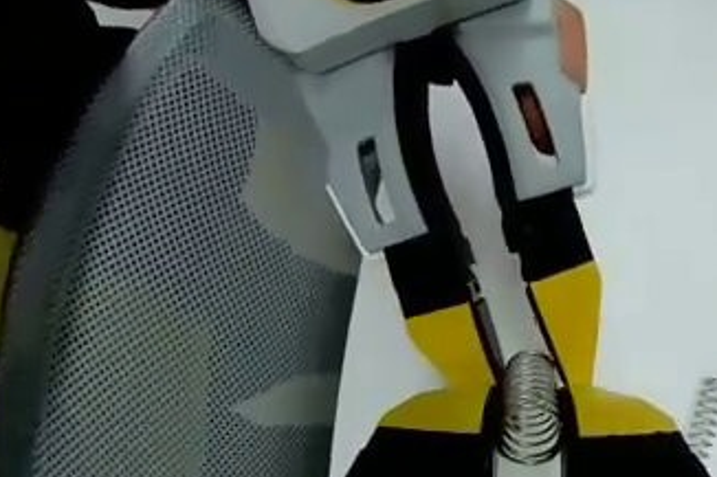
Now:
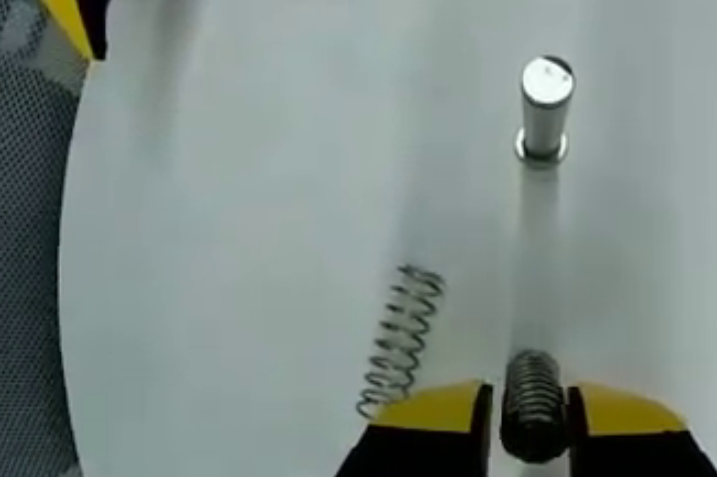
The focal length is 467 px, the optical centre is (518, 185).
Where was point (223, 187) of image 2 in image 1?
hidden
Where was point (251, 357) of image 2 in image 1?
hidden
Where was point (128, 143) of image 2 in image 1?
hidden
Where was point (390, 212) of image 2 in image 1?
[691, 356]
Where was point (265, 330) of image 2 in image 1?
hidden
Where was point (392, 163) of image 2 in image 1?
[690, 328]
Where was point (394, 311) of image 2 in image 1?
[695, 413]
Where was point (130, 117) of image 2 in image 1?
hidden
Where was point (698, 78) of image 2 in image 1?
out of view
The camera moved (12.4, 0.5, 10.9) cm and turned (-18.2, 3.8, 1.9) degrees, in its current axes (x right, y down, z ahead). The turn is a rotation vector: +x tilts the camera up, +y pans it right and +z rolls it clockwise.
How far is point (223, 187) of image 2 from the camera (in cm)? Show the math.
Match in image 1: hidden, so can't triangulate
Depth by eye: about 15.3 cm
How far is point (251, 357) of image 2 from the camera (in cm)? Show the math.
Match in image 1: hidden, so can't triangulate
Depth by eye: about 14.3 cm
